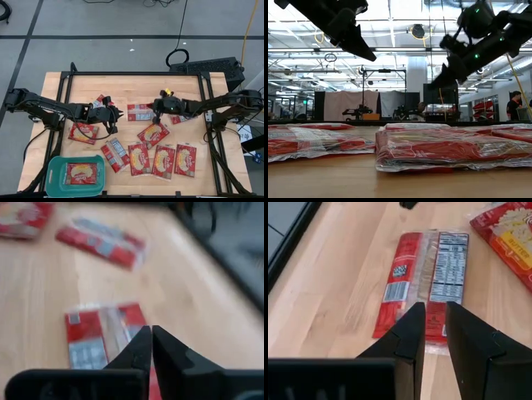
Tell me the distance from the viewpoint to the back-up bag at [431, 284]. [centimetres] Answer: ~28.5 centimeters
